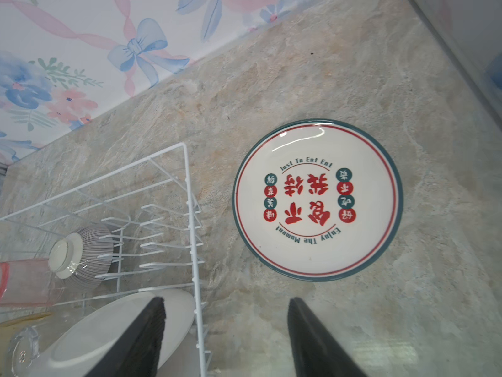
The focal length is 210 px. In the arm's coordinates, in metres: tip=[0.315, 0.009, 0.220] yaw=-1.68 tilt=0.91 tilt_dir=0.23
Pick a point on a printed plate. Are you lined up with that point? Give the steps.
Printed plate: at (317, 199)
Going straight down, the gripper lands at: (287, 287)
Gap right in the picture ≈ 0.053 m
Gap up in the picture ≈ 0.101 m
Picture right, in the arm's axes = (cos(yaw), sin(yaw)) = (cos(-1.68), sin(-1.68)) = (-0.109, -0.994)
Picture up, in the arm's axes = (-sin(yaw), cos(yaw)) = (0.994, -0.109)
Move = gap right × picture right + gap up × picture up = 0.053 × (-0.109, -0.994) + 0.101 × (0.994, -0.109) = (0.095, -0.064) m
Target = tip + move = (0.315, 0.009) + (0.095, -0.064) = (0.410, -0.055) m
Distance to move = √(0.095² + (-0.064)²) = 0.115 m
Lined up (within 0.02 m)? 0.115 ≥ 0.02, so no
